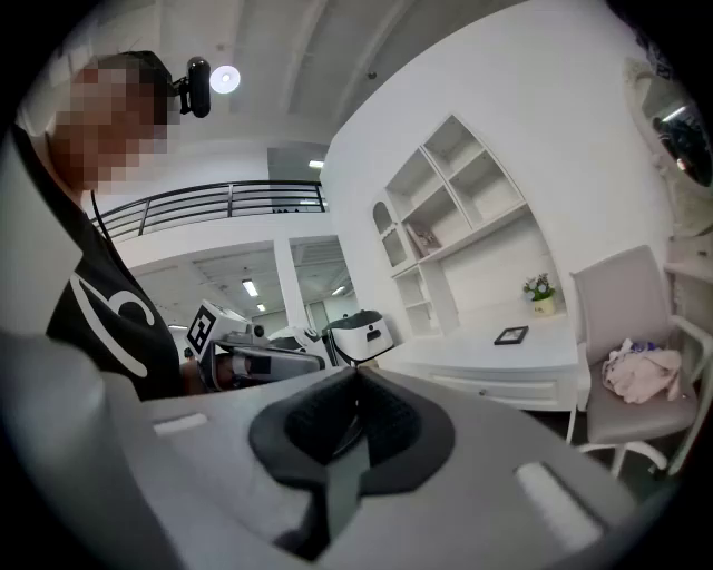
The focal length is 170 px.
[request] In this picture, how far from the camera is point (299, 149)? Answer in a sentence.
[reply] Point (299, 149) sits about 3.12 m away.
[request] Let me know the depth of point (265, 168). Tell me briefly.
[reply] 2.87 m, roughly.
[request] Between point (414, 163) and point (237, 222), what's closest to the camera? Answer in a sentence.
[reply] That would be point (414, 163).
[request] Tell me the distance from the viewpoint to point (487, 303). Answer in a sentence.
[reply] It's about 0.94 m away.
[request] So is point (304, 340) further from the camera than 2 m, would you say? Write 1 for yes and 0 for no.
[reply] 0
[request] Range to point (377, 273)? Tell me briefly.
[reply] Looks like 1.87 m.
